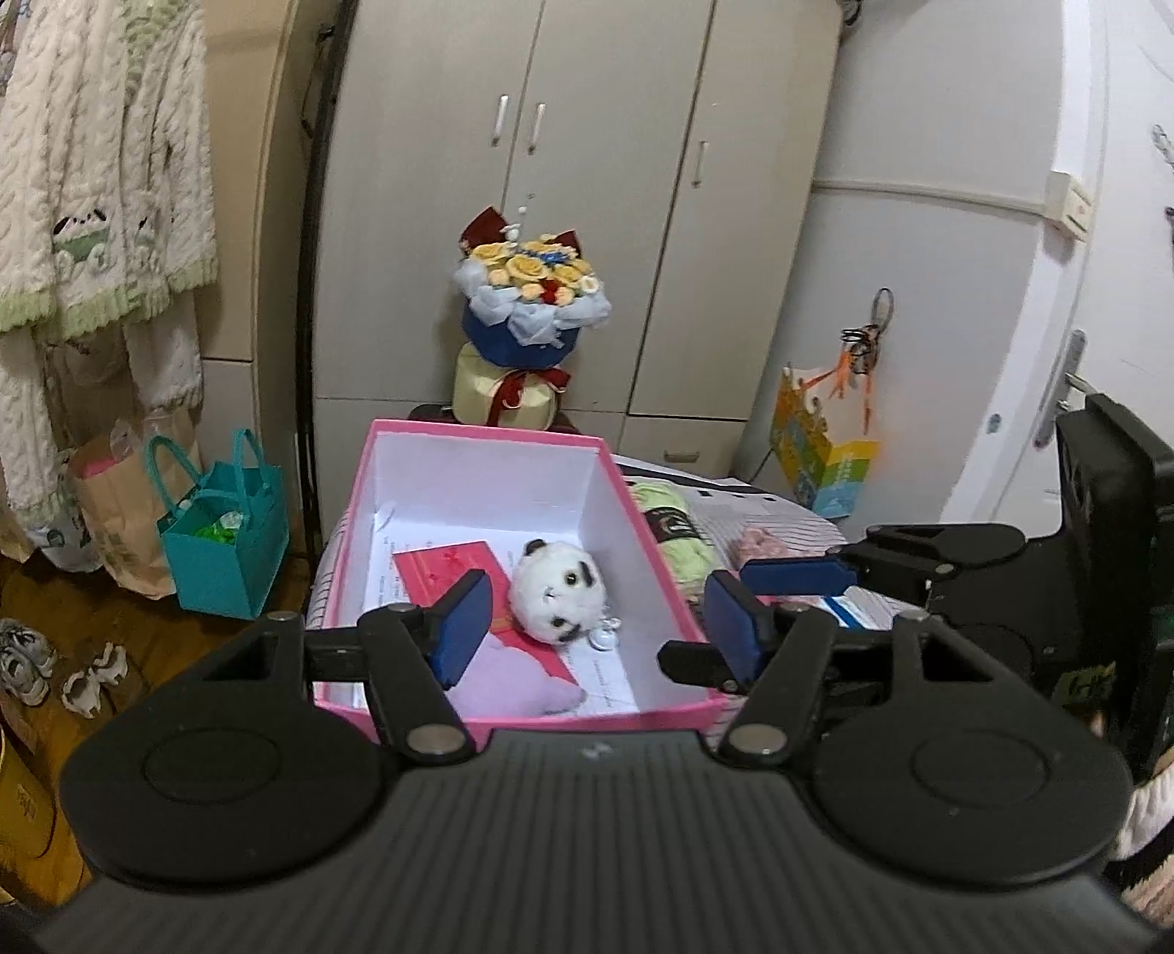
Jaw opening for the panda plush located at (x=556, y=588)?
approx. 2.7 in
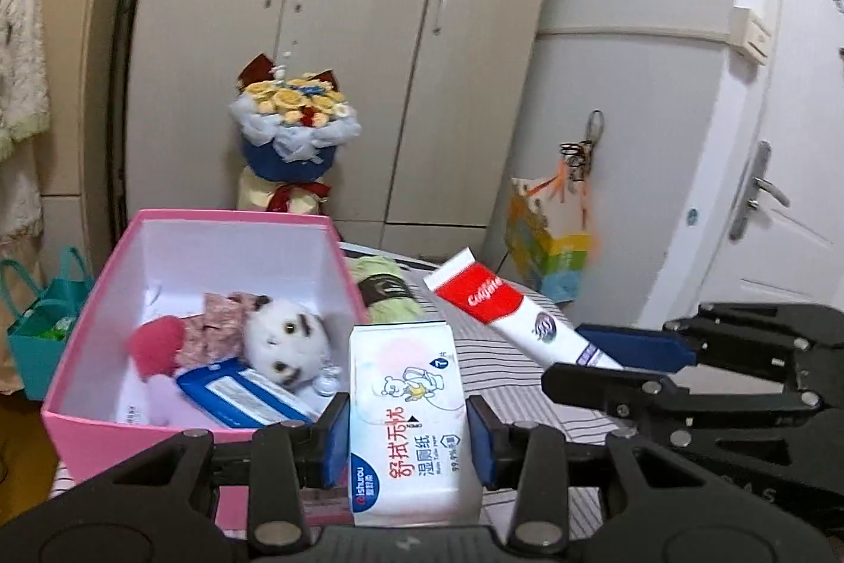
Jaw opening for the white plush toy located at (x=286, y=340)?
approx. 2.9 in
